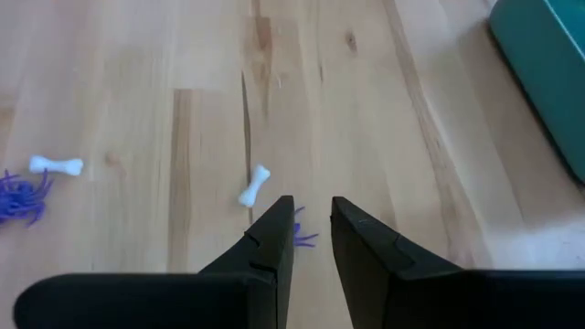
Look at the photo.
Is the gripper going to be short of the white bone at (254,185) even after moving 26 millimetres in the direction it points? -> yes
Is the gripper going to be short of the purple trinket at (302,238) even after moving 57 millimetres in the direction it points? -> no
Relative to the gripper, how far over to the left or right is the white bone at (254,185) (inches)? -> Approximately 1.2 inches to the left.
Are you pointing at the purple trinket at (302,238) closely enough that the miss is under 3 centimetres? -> no
